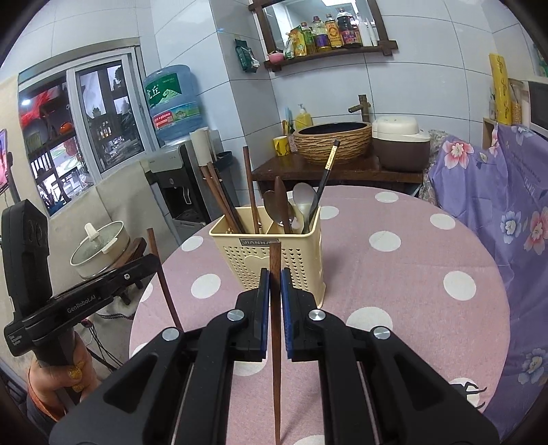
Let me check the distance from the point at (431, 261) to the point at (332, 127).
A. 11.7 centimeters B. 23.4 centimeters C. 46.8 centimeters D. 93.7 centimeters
D
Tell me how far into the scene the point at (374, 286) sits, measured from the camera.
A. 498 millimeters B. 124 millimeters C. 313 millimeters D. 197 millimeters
C
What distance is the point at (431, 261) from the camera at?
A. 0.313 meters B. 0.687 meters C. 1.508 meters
A
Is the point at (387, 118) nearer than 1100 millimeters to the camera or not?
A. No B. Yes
B
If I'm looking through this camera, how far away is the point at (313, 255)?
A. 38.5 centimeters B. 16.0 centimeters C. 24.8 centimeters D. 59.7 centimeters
C
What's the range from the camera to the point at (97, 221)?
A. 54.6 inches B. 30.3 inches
B
